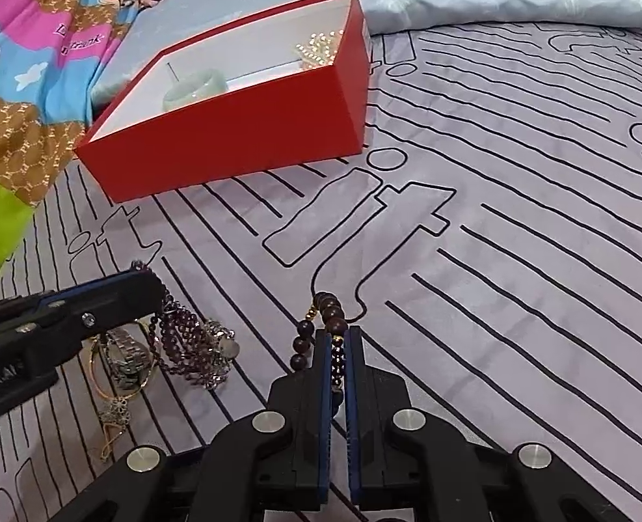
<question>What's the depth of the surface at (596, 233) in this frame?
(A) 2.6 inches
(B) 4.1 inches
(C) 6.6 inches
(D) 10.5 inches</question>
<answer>C</answer>
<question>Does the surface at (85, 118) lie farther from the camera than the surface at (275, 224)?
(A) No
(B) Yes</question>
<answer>B</answer>
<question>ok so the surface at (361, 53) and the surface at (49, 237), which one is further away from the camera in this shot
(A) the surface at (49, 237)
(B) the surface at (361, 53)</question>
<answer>A</answer>
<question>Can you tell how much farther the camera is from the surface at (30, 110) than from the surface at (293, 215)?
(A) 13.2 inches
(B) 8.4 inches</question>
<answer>B</answer>
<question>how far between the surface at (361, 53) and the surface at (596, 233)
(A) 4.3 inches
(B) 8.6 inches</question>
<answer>B</answer>
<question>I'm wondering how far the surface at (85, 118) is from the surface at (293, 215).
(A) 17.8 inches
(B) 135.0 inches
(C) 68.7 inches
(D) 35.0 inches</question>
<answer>A</answer>
